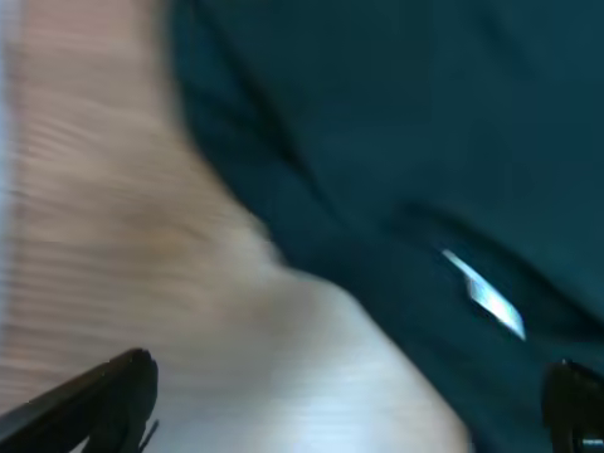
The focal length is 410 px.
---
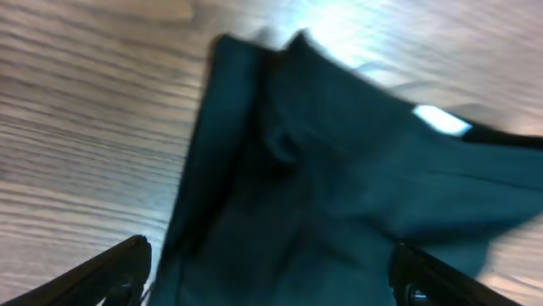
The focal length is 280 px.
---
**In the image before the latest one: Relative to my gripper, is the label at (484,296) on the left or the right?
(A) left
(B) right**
B

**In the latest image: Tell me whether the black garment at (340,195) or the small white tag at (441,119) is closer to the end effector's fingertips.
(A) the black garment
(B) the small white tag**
A

